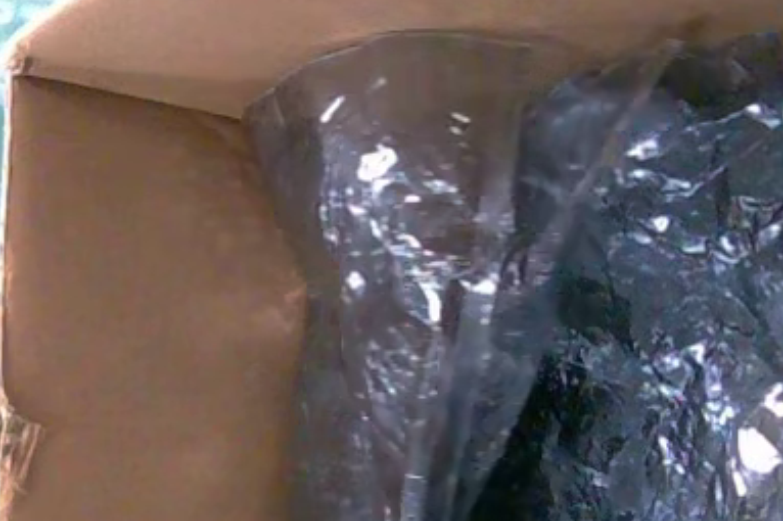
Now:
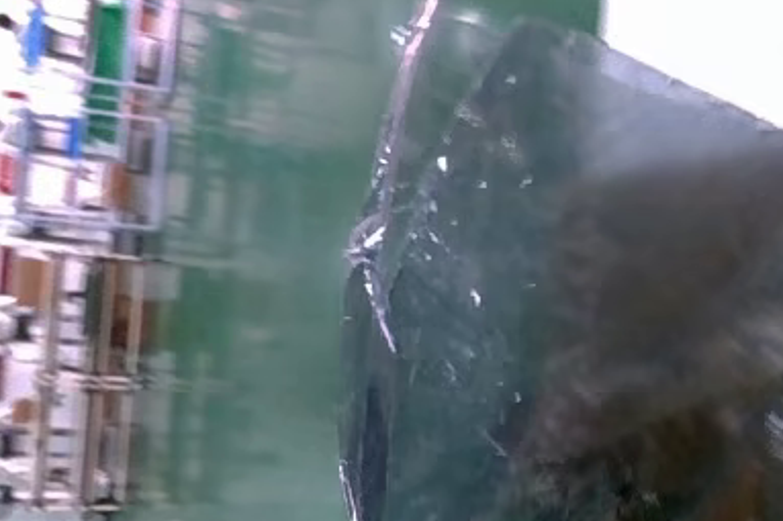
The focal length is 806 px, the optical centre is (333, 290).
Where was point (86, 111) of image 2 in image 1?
out of view
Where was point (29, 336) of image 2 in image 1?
out of view
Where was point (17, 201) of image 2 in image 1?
out of view
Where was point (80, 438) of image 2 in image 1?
out of view
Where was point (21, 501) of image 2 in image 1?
out of view
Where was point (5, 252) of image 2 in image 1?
out of view
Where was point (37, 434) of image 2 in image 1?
out of view
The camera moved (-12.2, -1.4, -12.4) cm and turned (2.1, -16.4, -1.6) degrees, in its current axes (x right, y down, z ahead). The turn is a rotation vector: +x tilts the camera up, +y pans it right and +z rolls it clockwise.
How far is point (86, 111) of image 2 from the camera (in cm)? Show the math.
Same point in image 1: out of view, so can't triangulate
Depth by eye: about 616.5 cm
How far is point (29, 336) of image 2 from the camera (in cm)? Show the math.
Same point in image 1: out of view, so can't triangulate
Depth by eye: about 644.2 cm
